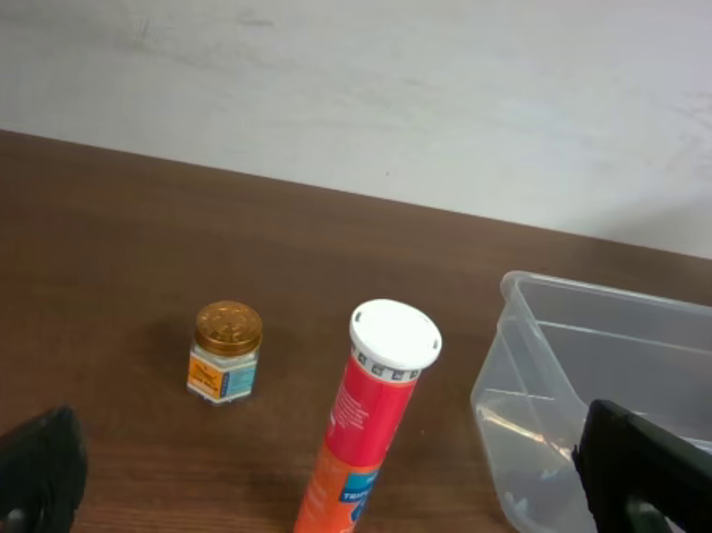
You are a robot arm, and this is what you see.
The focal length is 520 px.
Give me a length estimate for the small gold-lidded jar at [228, 321]. approximately 6 cm
Judging by the image, how wide do you think the small gold-lidded jar at [228, 321] is? approximately 4 cm
The small gold-lidded jar at [228, 321] is how far from the camera? approximately 30 cm
Between the white cap at [393, 332] and the small gold-lidded jar at [228, 321], how far is it? approximately 15 cm
What would you say the width of the white cap at [393, 332] is? approximately 3 cm
